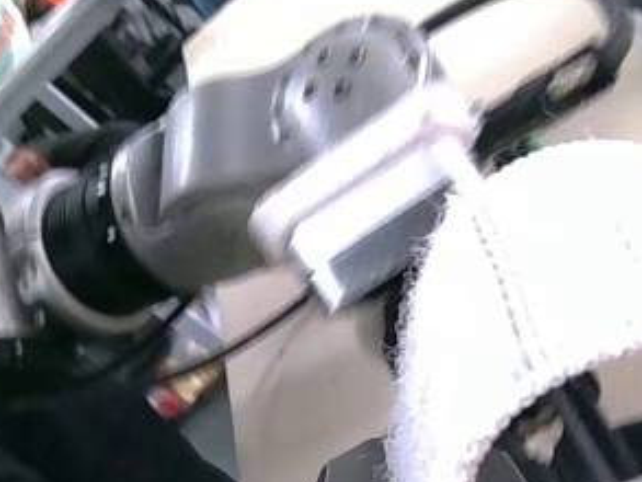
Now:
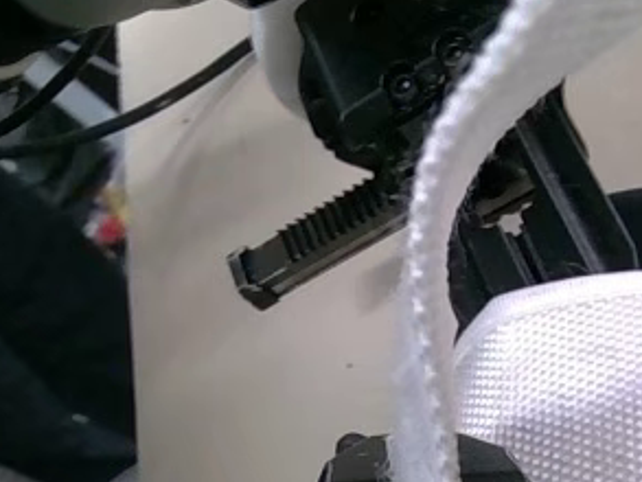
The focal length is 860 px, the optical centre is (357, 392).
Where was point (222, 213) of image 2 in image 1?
[316, 435]
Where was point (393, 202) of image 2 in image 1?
hidden
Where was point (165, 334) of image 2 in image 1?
out of view
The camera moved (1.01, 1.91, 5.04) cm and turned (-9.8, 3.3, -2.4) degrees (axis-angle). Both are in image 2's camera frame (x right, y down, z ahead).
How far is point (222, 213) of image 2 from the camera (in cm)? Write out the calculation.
In image 1: (316, 435)
Lens distortion: small
Without the rotation = (316, 435) rotated by (9.8, -3.3, 2.4) degrees = (267, 284)
Parallax in y = 284 - 213 = 71 px
Pixels from centre = 284 - 392 = -108 px
Depth = (focal length * move down - pixels from centre * move ahead) / parallax = (860 * 1.91 - (-108) * 5.04) / 71 = (1642.6 - (-544.32)) / 71 = 2186.92 / 71 = 30.8 cm
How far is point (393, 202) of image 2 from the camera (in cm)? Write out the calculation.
In image 1: hidden, so can't triangulate
Depth by eye: about 16.9 cm
